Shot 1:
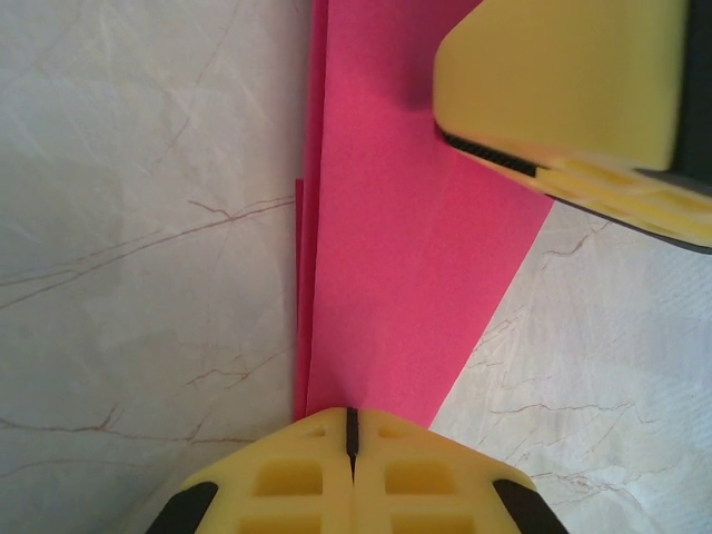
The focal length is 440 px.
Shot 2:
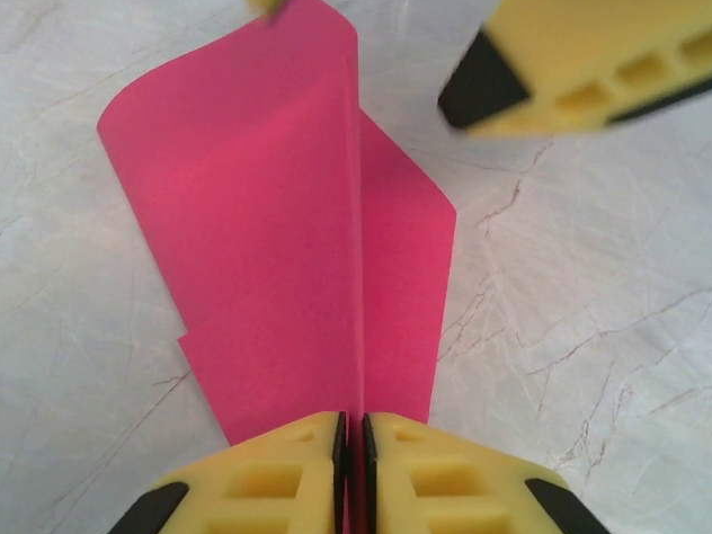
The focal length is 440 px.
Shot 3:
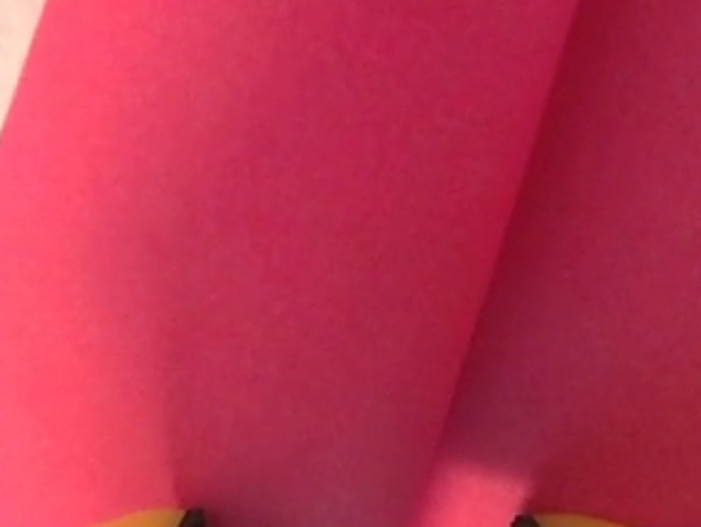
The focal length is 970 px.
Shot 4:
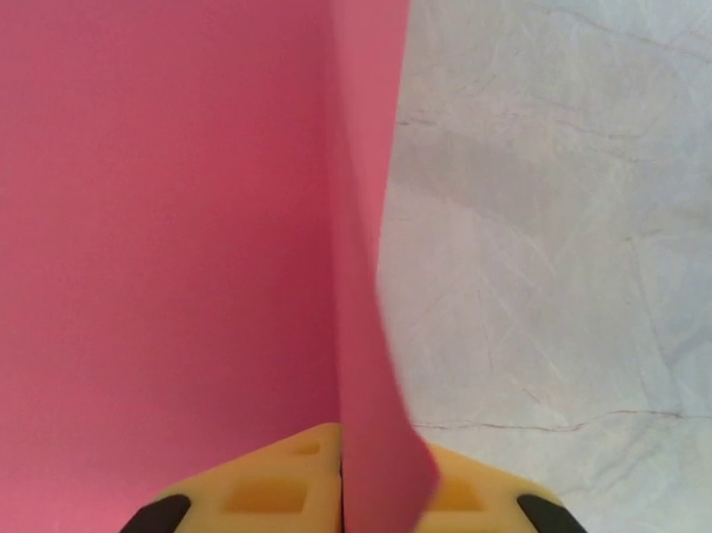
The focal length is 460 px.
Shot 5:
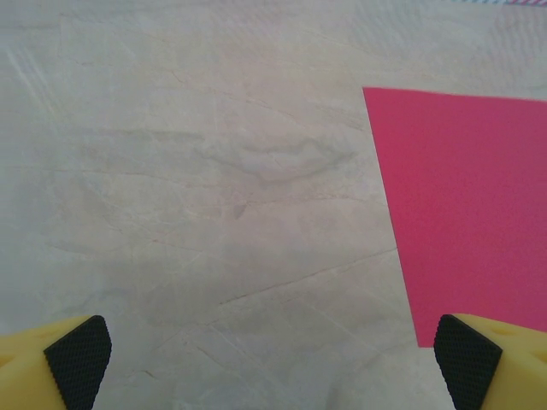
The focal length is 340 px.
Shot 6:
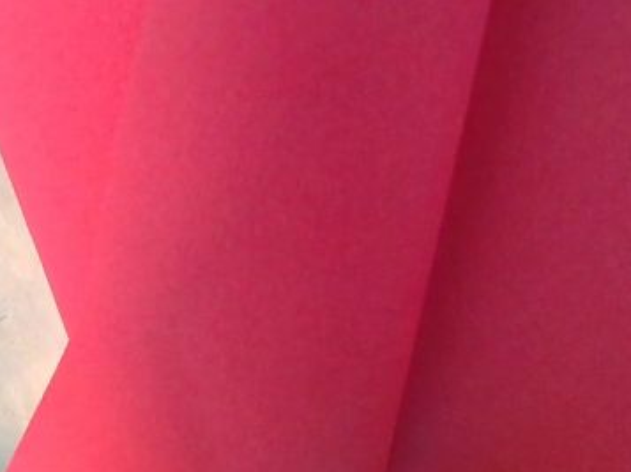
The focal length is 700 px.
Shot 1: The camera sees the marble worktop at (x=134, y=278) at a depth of 70 mm.
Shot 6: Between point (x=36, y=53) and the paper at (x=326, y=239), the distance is 46 mm.
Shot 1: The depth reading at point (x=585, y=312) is 159 mm.
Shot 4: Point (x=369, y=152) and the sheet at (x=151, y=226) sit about 58 mm from each other.
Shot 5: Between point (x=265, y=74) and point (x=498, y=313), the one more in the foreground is point (x=498, y=313).
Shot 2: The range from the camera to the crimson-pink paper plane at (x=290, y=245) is 140 mm.
